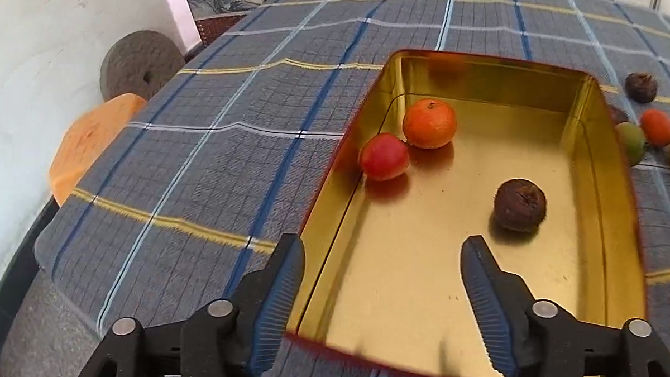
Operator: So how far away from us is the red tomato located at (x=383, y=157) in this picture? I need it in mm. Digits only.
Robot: 229
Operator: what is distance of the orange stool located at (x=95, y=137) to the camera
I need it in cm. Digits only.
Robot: 62
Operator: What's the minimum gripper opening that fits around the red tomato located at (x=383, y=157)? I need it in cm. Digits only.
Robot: 3
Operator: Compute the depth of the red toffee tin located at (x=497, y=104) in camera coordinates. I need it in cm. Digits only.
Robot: 29
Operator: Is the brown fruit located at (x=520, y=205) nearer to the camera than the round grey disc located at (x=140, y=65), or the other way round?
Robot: brown fruit
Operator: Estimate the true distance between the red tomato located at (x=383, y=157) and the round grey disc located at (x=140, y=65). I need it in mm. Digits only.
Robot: 1546
